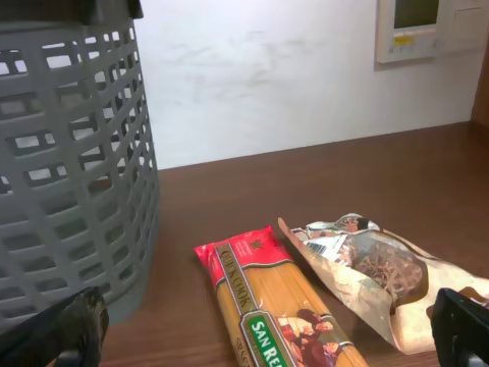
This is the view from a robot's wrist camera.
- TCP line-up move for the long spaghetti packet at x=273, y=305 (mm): right by 2 and down by 135
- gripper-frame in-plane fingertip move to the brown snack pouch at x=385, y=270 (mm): right by 101 and down by 120
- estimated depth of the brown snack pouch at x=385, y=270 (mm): 291
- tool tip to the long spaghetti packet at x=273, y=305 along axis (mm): 136
